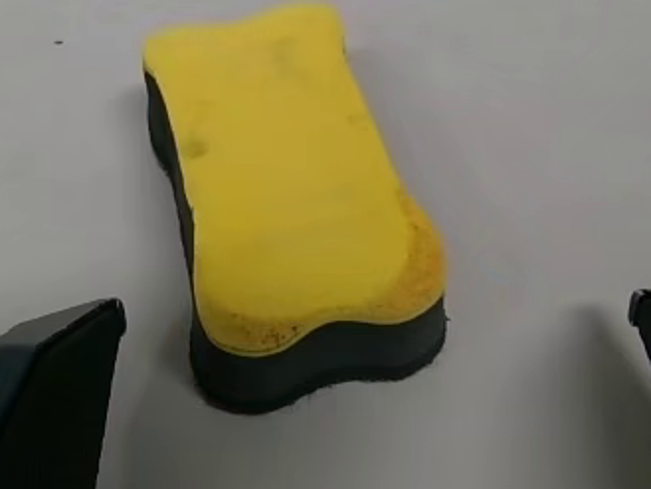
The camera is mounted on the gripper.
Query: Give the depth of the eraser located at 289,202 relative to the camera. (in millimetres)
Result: About 107 millimetres.
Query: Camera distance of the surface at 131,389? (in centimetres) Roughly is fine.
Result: Close to 11 centimetres.
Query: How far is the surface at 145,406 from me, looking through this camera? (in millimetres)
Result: That's 107 millimetres.
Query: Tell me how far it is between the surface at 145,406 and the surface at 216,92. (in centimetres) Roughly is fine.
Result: Around 5 centimetres.
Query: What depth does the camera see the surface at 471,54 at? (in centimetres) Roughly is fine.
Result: Roughly 15 centimetres from the viewpoint.
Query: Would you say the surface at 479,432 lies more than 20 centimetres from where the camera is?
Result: No
